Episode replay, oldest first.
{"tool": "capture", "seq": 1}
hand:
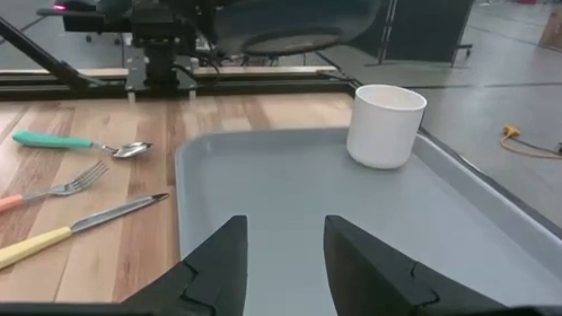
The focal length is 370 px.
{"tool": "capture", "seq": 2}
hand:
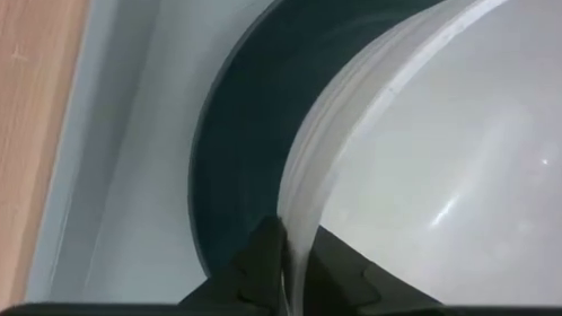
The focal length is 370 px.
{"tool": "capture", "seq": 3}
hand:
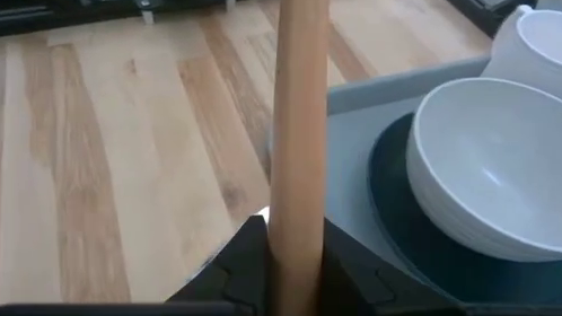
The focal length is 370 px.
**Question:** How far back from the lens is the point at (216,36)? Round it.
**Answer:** It's 44 centimeters away.

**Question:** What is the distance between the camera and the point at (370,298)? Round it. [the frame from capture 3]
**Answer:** It's 6 centimeters away.

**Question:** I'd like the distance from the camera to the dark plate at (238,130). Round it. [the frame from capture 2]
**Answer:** 16 centimeters, roughly.

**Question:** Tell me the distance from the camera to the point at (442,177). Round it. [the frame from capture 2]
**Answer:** It's roughly 14 centimeters from the lens.

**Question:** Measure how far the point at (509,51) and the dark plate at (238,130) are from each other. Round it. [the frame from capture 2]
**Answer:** approx 10 centimeters

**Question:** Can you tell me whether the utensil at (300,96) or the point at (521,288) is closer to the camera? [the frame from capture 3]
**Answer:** That would be the utensil at (300,96).

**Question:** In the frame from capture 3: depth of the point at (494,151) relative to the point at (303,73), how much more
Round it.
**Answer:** Something like 25 centimeters.

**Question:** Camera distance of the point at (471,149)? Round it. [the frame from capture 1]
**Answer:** Looks like 258 centimeters.

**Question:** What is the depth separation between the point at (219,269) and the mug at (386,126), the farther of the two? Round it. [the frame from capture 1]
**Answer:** Something like 39 centimeters.

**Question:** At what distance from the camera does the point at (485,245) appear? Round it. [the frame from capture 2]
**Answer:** The point at (485,245) sits about 15 centimeters away.

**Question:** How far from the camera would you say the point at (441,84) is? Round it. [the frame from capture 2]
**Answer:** Roughly 12 centimeters from the viewpoint.

